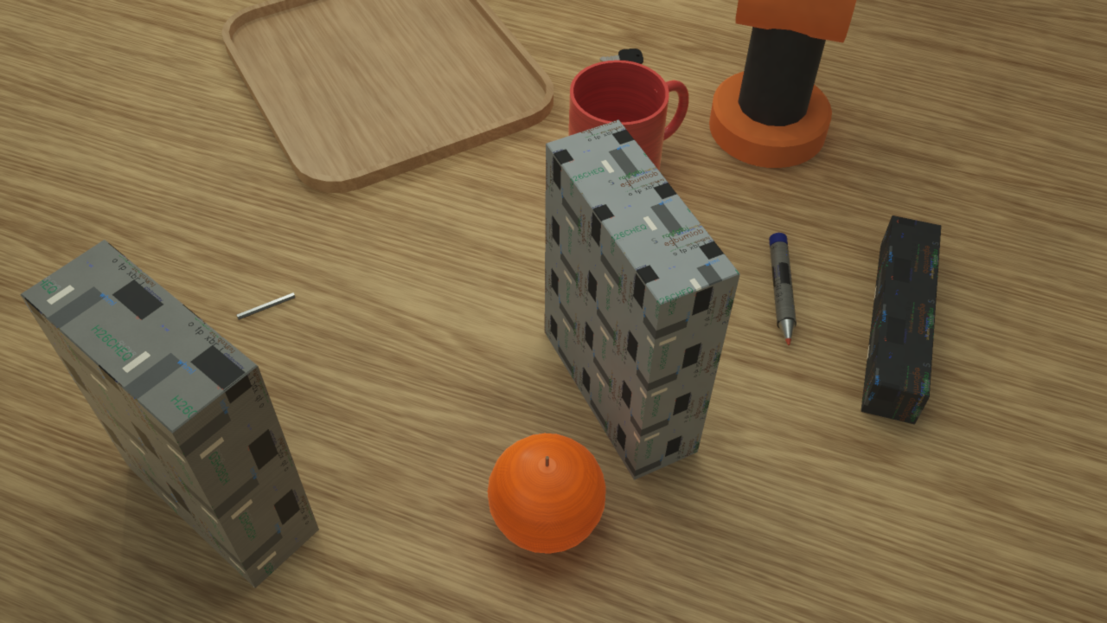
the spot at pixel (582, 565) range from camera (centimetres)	73
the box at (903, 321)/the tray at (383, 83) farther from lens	tray
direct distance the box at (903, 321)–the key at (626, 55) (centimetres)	44
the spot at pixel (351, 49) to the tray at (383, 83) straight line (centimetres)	7
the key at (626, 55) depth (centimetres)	109
